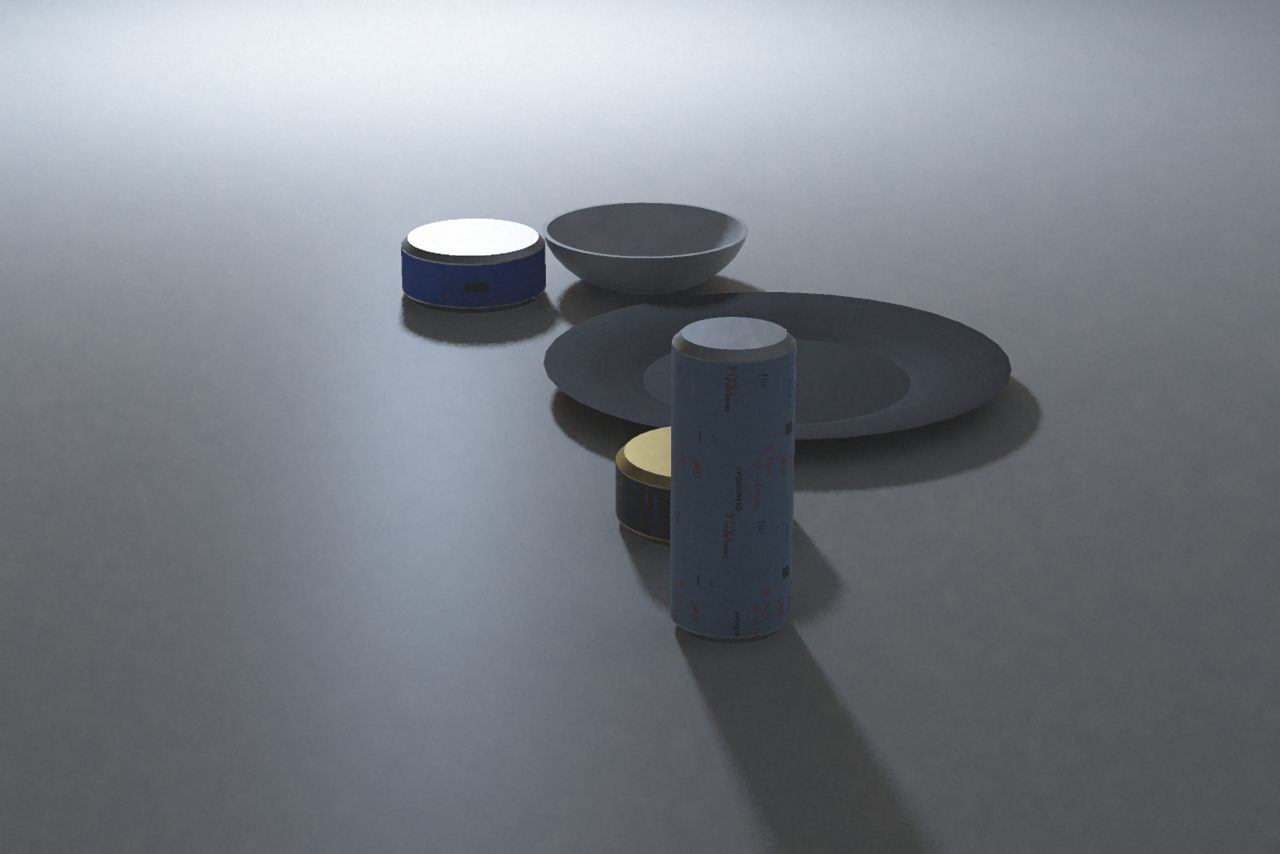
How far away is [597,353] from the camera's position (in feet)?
5.434

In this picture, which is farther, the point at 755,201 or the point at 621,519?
the point at 755,201

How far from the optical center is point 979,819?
3.801 feet

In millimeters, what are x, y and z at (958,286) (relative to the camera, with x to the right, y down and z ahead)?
(190, -84, 1815)

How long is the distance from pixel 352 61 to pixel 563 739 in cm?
124.3

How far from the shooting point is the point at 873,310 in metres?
1.725

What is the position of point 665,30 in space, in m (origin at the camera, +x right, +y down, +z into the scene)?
(0.021, -0.325, 2.490)

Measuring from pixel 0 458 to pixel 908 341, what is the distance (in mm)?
499

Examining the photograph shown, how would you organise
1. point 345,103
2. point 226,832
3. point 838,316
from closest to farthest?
point 226,832
point 838,316
point 345,103

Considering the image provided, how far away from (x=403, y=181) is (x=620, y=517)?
0.654 metres

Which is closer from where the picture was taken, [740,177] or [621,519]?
[621,519]

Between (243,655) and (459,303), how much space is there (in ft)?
1.607

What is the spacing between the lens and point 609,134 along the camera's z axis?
216.2cm

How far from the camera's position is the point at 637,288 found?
1.777 m

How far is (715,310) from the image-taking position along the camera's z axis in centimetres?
172.8

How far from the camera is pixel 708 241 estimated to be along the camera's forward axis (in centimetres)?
184.6

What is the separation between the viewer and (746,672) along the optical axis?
1.286 metres
